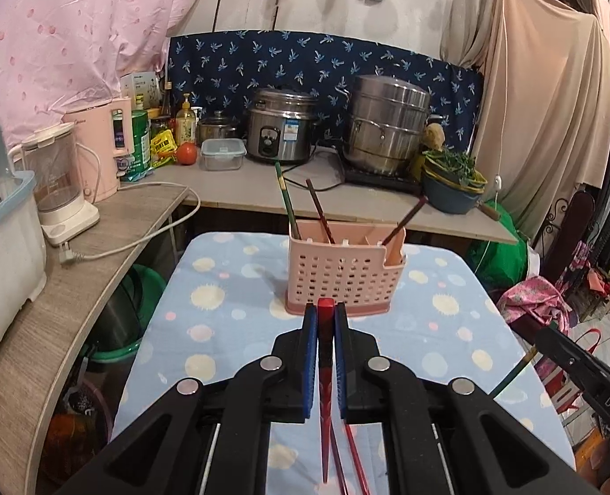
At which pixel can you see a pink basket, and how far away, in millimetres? [347, 276], 405 mm
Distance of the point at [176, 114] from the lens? 913 mm.
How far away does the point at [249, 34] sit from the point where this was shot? 866 mm.
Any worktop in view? Yes.
